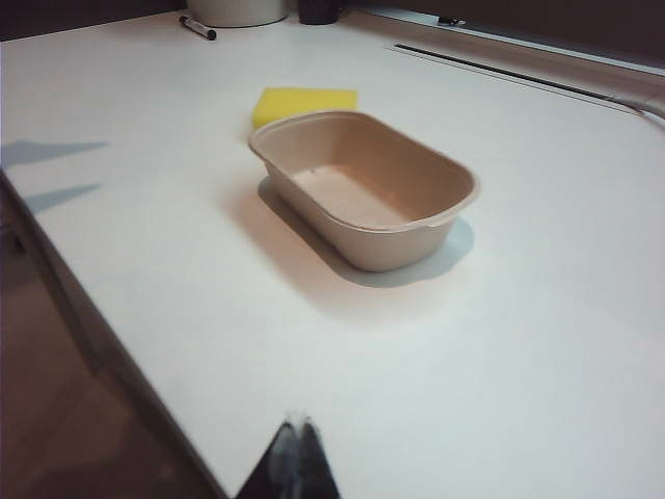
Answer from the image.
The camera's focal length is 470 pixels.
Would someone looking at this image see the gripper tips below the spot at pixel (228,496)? No.
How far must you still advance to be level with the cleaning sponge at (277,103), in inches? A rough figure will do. About 17 inches.
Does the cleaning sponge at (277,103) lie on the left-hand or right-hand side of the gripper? My answer: left.
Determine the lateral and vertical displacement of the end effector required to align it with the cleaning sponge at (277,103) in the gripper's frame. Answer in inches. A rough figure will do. Move the gripper 2 inches left and 2 inches down.
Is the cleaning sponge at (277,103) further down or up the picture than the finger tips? In the picture, the cleaning sponge at (277,103) appears further up.
